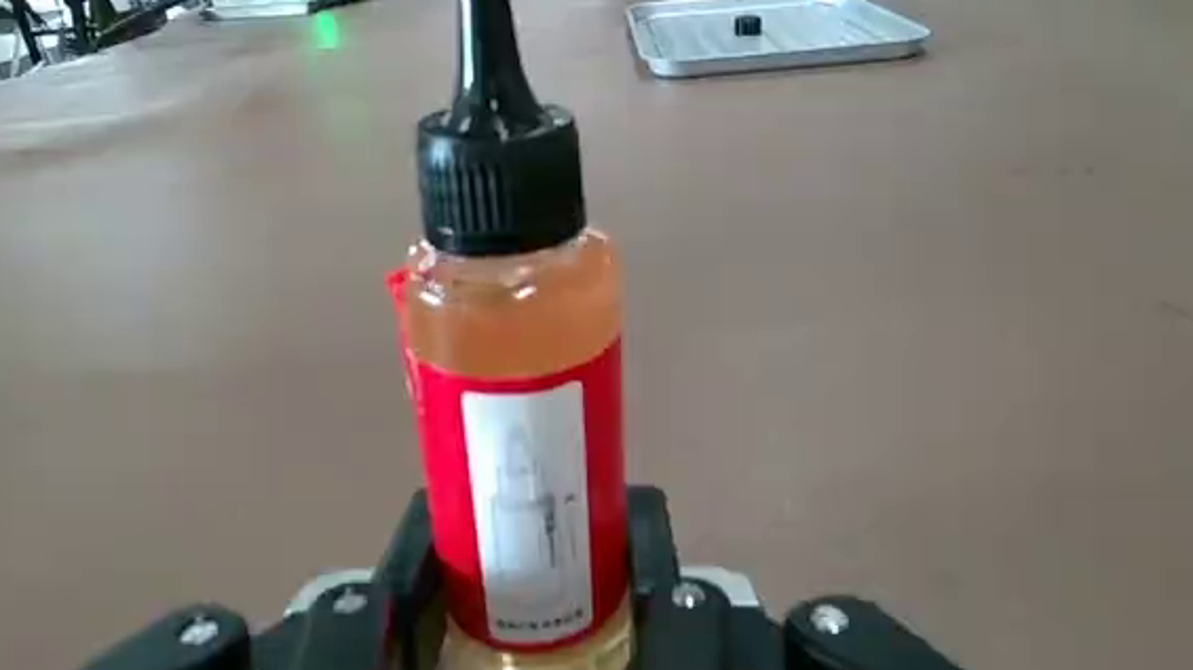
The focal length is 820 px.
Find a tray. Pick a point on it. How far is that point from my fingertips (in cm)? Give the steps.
Where the fingertips would meet: pixel (545, 519), depth ≈ 15.6 cm
Tray: pixel (809, 26), depth ≈ 65.7 cm
Ahead = object depth - fingertip depth = 65.7 - 15.6 = 50.1 cm
Right of the fingertips ≈ 18.5 cm
Down from the fingertips ≈ -22.0 cm
Straight-line distance = √(ahead² + right² + down²) = √(50.1² + 18.5² + (-22.0)²) = 57.8 cm
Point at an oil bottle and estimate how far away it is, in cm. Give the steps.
Pixel: (505, 286)
Edges: (401, 329), (619, 299)
Apparent span = √((619 - 401)² + (329 - 299)²) = 220 px
True span ≈ 3.0 cm
Distance from the camera = focal length · true span / apparent span = 820 · 3.0 / 220 = 11.2 cm
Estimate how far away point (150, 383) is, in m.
0.26
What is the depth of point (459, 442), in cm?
11.3
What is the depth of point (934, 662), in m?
0.09
